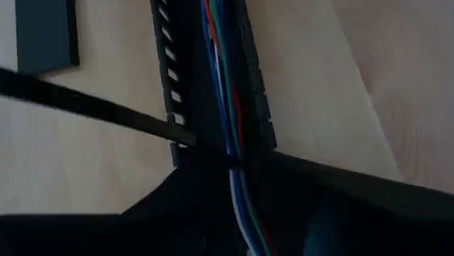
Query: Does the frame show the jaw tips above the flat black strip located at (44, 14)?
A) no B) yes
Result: A
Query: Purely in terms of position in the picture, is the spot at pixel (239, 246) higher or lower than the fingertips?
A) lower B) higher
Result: A
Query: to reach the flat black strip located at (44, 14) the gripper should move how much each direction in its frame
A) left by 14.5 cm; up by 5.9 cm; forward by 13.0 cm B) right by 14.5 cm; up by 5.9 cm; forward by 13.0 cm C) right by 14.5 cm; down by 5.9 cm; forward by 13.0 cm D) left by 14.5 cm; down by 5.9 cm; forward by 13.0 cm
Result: A
